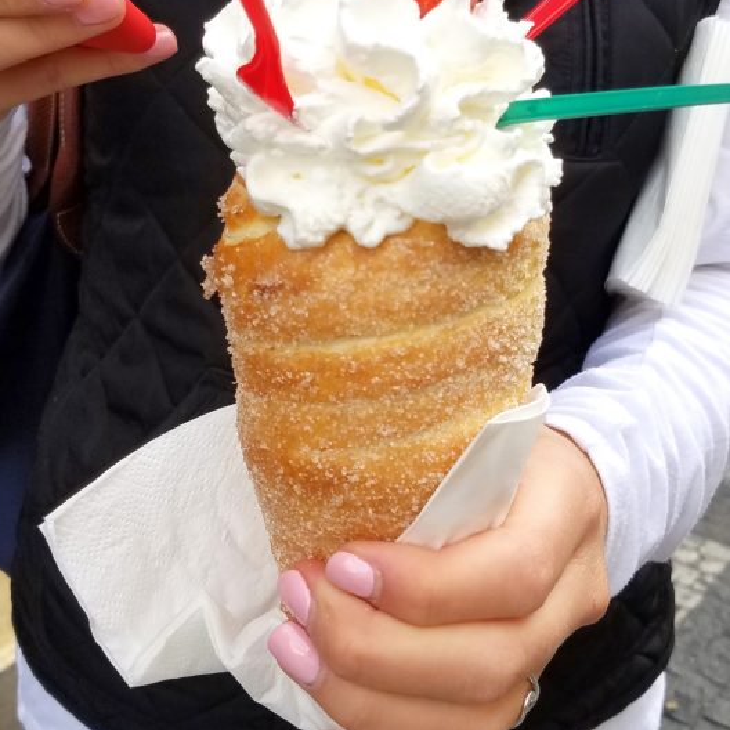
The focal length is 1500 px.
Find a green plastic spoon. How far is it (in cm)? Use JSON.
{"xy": [674, 98], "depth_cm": 41.7}
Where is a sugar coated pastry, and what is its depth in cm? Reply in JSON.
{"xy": [375, 241], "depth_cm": 43.6}
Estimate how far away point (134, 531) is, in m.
0.515
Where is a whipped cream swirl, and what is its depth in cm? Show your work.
Pixel: (385, 109)
Edges: (206, 55), (560, 166)
Size in pixels = √((560 - 206)² + (166 - 55)²) = 371 px
Actual size ≈ 10.9 cm
Depth = focal length × actual size / size in pixels = 1500 × 10.9 / 371 = 44.1 cm
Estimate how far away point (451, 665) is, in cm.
43.7
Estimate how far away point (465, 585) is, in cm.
43.6
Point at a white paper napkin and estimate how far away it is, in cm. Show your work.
Pixel: (219, 557)
Edges: (75, 591), (520, 472)
Size in pixels = √((520 - 75)² + (591 - 472)²) = 461 px
Actual size ≈ 15.8 cm
Depth = focal length × actual size / size in pixels = 1500 × 15.8 / 461 = 51.4 cm
